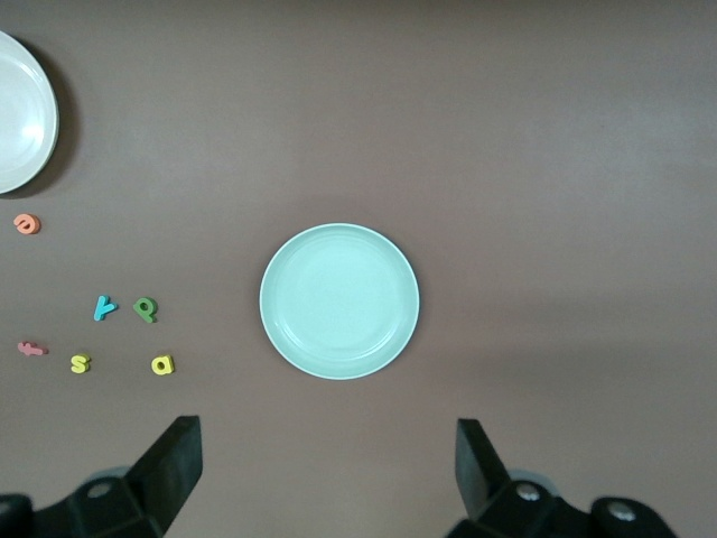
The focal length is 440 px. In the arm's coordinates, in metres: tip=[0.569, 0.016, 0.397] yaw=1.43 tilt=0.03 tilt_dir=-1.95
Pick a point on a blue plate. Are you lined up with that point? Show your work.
Blue plate: at (340, 286)
Going straight down, the gripper lands at: (358, 283)
Offset right in the picture ≈ -0.024 m
Offset up in the picture ≈ -0.003 m
Picture right, in the arm's axes = (cos(yaw), sin(yaw)) = (cos(1.43), sin(1.43)) = (0.140, 0.990)
Picture up, in the arm's axes = (-sin(yaw), cos(yaw)) = (-0.990, 0.140)
Move = offset right * picture right + offset up * picture up = -0.024 * (0.140, 0.990) + (-0.003) * (-0.990, 0.140) = (0.000, -0.024) m
Goal = tip + move = (0.569, 0.016) + (0.000, -0.024) = (0.569, -0.008) m
Length of the move = sqrt(0.000^2 + (-0.024)^2) = 0.024 m
Lined up (within 0.02 m)? 0.024 >= 0.02, so no
